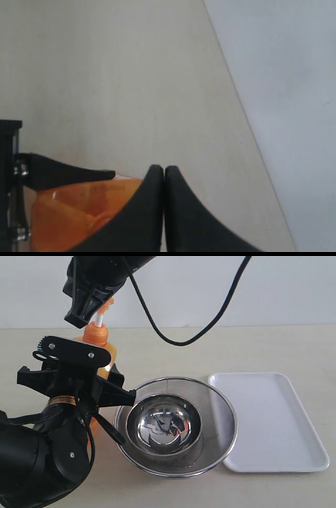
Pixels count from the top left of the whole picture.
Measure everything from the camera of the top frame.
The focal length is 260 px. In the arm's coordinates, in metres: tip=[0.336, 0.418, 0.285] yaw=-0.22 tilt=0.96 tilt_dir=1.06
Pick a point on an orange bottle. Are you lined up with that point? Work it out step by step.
Orange bottle: pixel (83, 210)
Spot straight below the gripper: (85, 237)
Error right in the picture ≈ -0.027 m
Error up in the picture ≈ -0.002 m
Picture right, in the arm's axes = (cos(yaw), sin(yaw)) = (cos(-0.22), sin(-0.22)) = (0.976, -0.218)
Picture up, in the arm's axes = (-sin(yaw), cos(yaw)) = (0.218, 0.976)
Move = error right × picture right + error up × picture up = -0.027 × (0.976, -0.218) + (-0.002) × (0.218, 0.976) = (-0.027, 0.004) m
Goal = tip + move = (0.336, 0.418) + (-0.027, 0.004) = (0.309, 0.422) m
Length of the move = √((-0.027)² + 0.004²) = 0.027 m
Lined up (within 0.02 m)? 0.027 ≥ 0.02, so no
